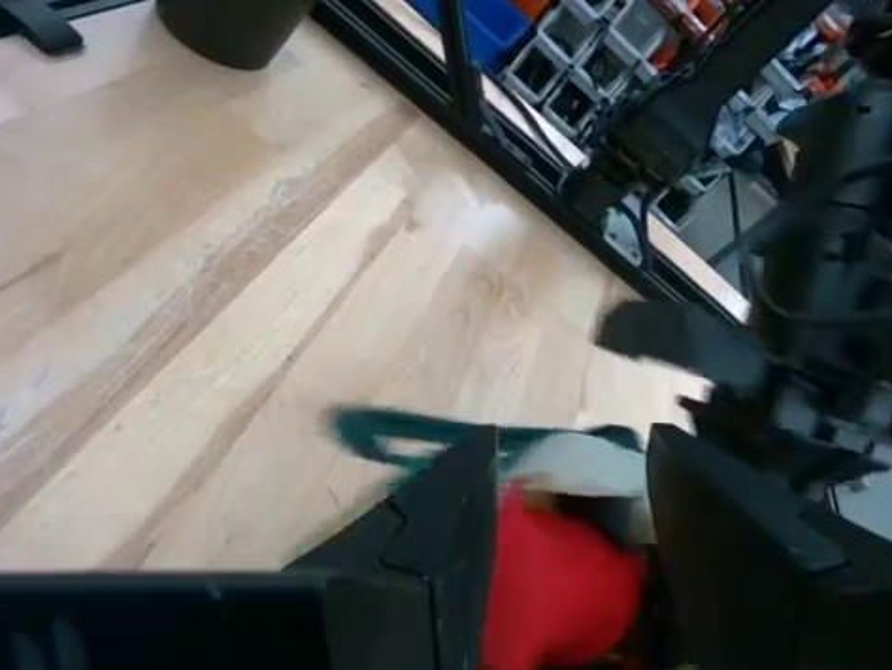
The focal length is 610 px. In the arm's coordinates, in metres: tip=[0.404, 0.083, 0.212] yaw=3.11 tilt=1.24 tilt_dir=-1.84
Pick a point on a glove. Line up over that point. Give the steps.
Glove: pixel (553, 565)
Going straight down, the gripper lands: below the image
Gap right in the image ≈ 0.062 m
Gap up in the image ≈ 0.029 m
Image right, in the arm's axes = (cos(yaw), sin(yaw)) = (cos(3.11), sin(3.11)) = (-1.000, 0.032)
Image up, in the arm's axes = (-sin(yaw), cos(yaw)) = (-0.032, -1.000)
Move = gap right × image right + gap up × image up = 0.062 × (-1.000, 0.032) + 0.029 × (-0.032, -1.000) = (-0.063, -0.027) m
Target = tip + move = (0.404, 0.083) + (-0.063, -0.027) = (0.341, 0.056) m
Length of the move = √((-0.063)² + (-0.027)²) = 0.069 m
Already lined up (within 0.02 m)? 0.069 ≥ 0.02, so no
